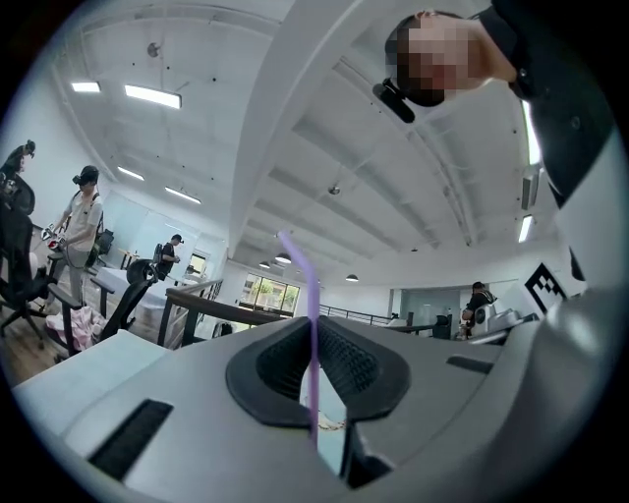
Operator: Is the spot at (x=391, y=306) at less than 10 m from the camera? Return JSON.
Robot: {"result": true}
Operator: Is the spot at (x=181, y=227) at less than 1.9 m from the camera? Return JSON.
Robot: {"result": false}
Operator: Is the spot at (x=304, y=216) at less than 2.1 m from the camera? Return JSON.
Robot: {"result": false}
